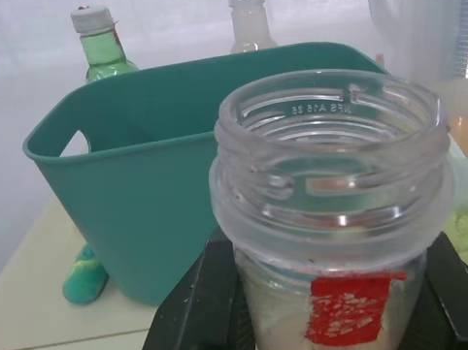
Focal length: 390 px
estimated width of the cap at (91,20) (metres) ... 0.026
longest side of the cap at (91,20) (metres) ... 0.039
